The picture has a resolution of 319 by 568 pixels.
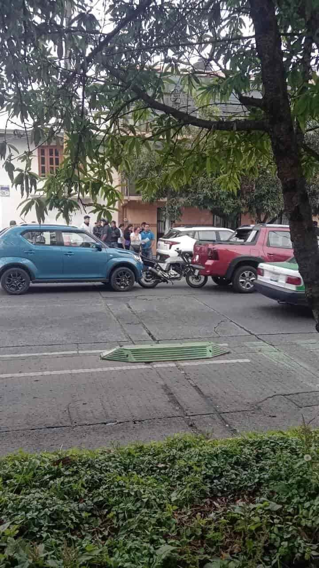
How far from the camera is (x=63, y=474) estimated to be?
3.42m

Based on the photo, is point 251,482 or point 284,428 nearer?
point 251,482

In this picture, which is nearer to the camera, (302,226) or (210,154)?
(302,226)

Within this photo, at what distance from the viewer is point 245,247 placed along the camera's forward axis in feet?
44.1

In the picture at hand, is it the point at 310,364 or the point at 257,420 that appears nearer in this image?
the point at 257,420

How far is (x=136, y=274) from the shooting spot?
13555 millimetres

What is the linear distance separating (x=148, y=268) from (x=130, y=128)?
32.7 ft

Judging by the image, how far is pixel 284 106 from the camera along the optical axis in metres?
3.00

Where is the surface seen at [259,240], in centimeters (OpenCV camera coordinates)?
(284, -123, 1364)

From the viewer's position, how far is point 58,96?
3.74 m

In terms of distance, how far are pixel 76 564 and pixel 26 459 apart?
4.84 ft

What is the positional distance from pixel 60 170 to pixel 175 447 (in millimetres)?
2523

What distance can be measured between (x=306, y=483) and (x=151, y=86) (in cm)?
326

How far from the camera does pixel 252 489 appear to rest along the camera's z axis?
323cm

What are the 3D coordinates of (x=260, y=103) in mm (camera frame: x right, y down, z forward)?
(696, -1238, 3314)

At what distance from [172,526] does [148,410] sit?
2.64 metres

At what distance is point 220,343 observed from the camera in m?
8.35

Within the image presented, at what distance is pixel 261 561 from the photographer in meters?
2.48

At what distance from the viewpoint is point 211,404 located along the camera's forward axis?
18.4 ft

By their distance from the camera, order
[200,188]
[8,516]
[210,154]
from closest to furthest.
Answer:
[8,516], [210,154], [200,188]

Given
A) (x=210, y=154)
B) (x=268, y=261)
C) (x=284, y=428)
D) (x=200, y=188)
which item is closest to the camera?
(x=210, y=154)

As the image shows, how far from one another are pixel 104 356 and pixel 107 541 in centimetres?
487

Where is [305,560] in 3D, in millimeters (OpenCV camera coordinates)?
(769, 1456, 2541)
